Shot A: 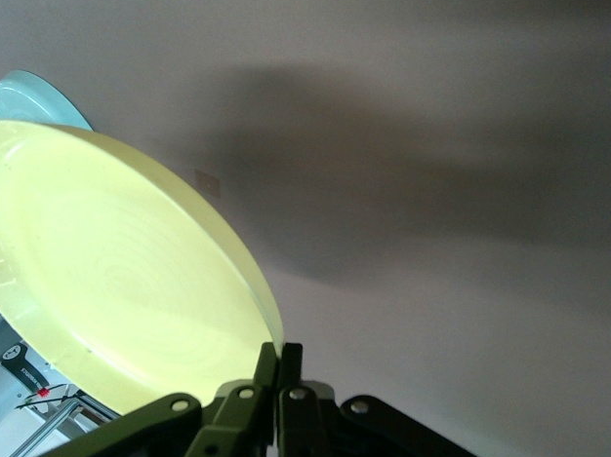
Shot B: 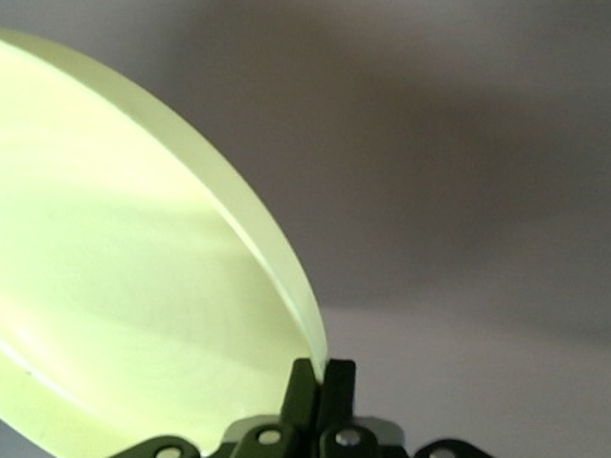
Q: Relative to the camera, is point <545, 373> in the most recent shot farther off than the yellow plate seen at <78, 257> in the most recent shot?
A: Yes
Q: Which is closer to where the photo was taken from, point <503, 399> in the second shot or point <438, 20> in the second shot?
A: Point <438, 20> in the second shot
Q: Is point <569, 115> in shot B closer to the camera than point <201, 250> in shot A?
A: No
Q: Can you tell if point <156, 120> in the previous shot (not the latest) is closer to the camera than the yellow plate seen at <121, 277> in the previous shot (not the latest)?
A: No
